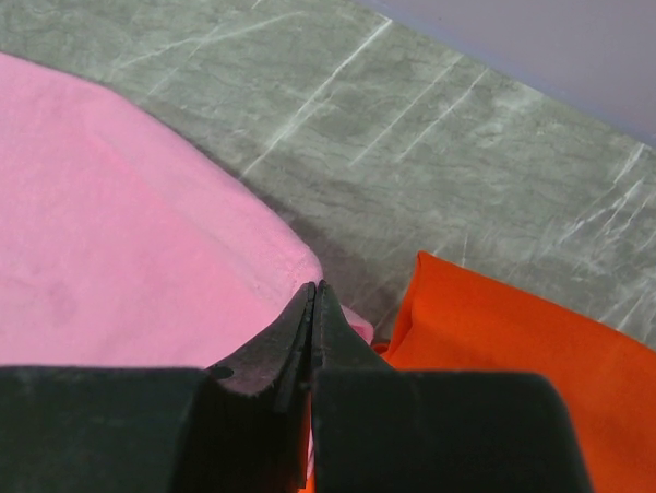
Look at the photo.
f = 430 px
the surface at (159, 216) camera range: 0.247 m.
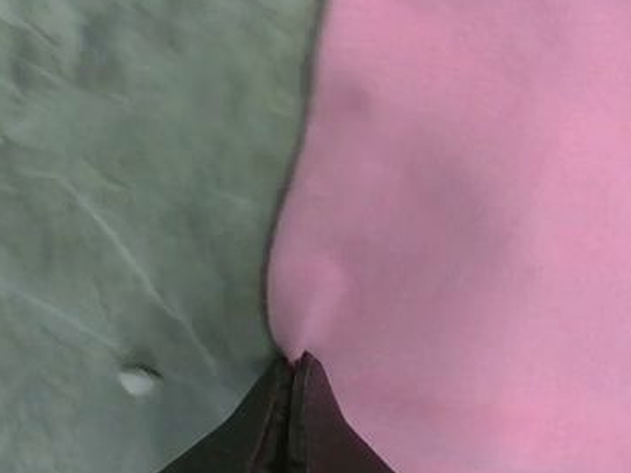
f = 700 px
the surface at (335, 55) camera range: 0.123 m.
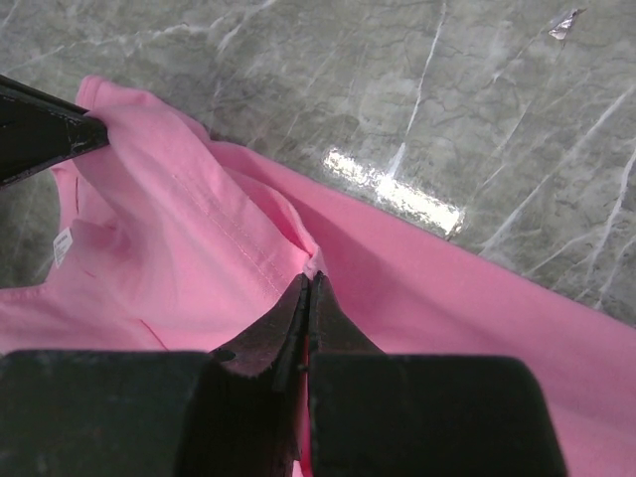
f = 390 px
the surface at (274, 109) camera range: 0.234 m.
